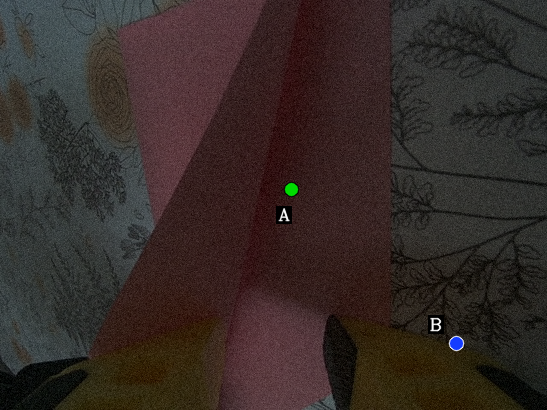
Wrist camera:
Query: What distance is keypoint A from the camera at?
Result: About 0.088 metres.
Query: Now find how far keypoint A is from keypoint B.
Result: About 0.052 metres.
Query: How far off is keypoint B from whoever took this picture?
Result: About 0.072 metres.
